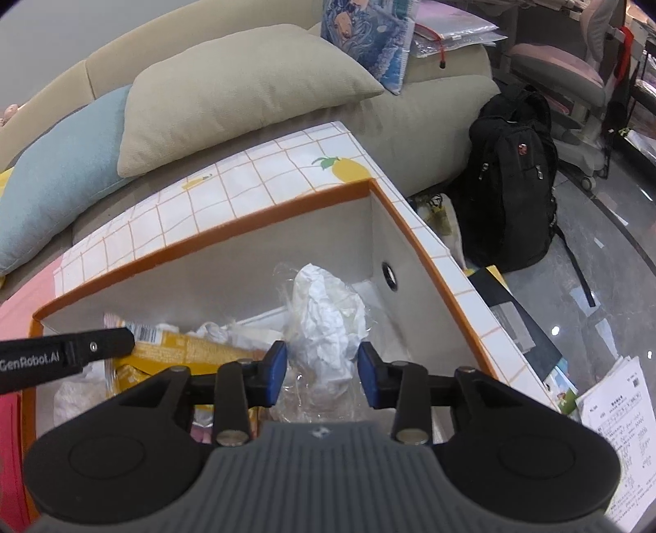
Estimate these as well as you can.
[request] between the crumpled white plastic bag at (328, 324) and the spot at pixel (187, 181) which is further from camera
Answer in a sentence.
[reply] Comparing the spot at pixel (187, 181) and the crumpled white plastic bag at (328, 324), the more distant object is the spot at pixel (187, 181).
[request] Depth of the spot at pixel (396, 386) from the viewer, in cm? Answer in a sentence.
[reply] The camera is separated from the spot at pixel (396, 386) by 9.2 centimetres.
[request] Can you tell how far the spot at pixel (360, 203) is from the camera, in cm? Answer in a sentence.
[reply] The camera sees the spot at pixel (360, 203) at a depth of 19.6 centimetres.
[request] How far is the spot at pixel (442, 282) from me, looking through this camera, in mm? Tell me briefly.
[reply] The depth of the spot at pixel (442, 282) is 142 millimetres.
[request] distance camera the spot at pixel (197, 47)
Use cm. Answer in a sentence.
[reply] The spot at pixel (197, 47) has a depth from the camera of 51.9 centimetres.
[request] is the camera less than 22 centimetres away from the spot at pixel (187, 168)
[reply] no
